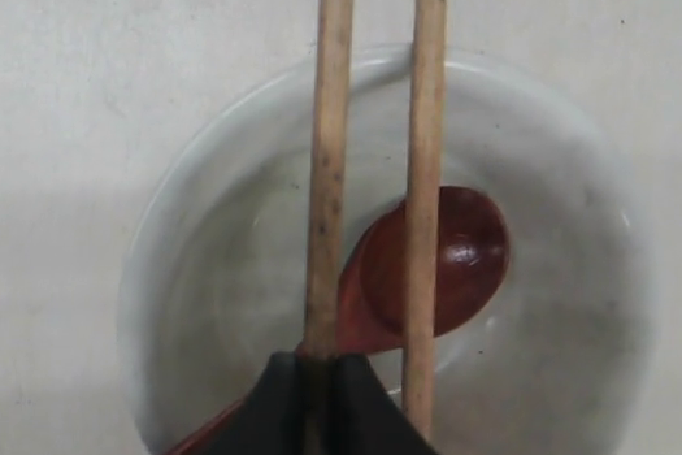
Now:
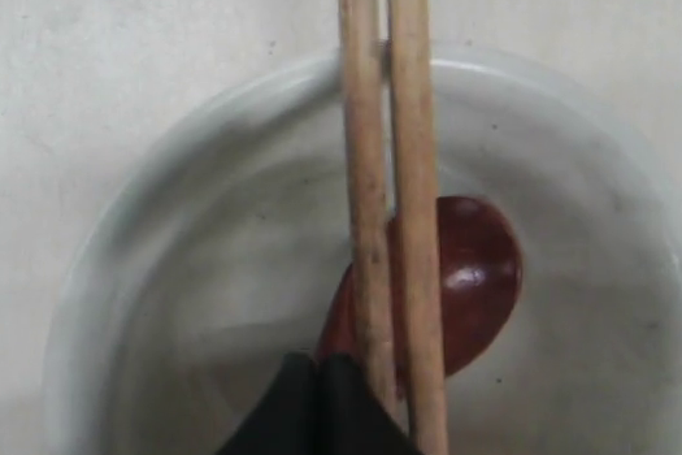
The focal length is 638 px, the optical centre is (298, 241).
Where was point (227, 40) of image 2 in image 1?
[279, 38]
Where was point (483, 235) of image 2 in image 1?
[479, 220]
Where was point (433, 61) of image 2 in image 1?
[448, 64]
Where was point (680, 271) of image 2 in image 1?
[635, 257]
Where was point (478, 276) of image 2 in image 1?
[472, 257]
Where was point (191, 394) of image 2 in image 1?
[219, 332]
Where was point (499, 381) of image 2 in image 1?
[482, 351]
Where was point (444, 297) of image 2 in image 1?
[441, 267]
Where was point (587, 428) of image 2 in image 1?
[552, 389]
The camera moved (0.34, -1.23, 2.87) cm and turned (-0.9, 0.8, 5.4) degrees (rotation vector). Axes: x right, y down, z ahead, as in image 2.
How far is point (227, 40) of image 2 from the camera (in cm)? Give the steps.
Match in image 1: (279, 38)
Lens distortion: small
Corrected for the turn = (279, 38) rotated by (0.9, -0.8, -5.4) degrees = (250, 30)
Parallax in x = 250 - 227 = 23 px
Pixels from centre = 250 - 298 = -48 px
Depth = (focal length * move right - pixels from centre * move ahead) / parallax = (638 * 0.34 - (-48) * 2.87) / 23 = (216.92 - (-137.76)) / 23 = 354.68 / 23 = 15.4 cm
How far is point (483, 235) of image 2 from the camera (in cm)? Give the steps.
Match in image 1: (479, 220)
Lens distortion: small
Corrected for the turn = (479, 220) rotated by (0.9, -0.8, -5.4) degrees = (466, 194)
Parallax in y = 194 - 235 = -41 px
Pixels from centre = 194 - 241 = -47 px
Depth = (focal length * move down - pixels from centre * move ahead) / parallax = (638 * (-1.23) - (-47) * 2.87) / (-41) = (-784.74 - (-134.89)) / (-41) = -649.85 / (-41) = 15.9 cm
